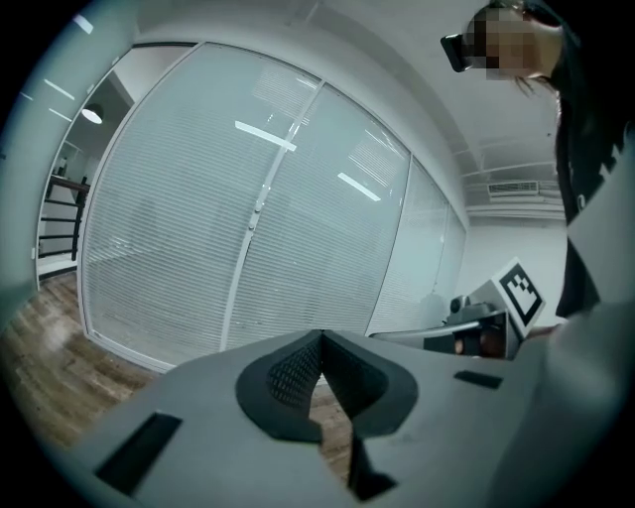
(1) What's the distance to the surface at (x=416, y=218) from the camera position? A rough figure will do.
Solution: Maybe 146cm.
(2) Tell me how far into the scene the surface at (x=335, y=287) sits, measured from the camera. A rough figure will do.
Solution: Roughly 108cm from the viewpoint.
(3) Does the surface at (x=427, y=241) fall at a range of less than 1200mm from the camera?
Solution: No
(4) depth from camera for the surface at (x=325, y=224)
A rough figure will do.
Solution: Looks like 100cm.
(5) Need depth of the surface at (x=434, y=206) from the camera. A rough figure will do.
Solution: Around 166cm.
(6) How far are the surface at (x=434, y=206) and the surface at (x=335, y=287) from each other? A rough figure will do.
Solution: Just about 177cm.
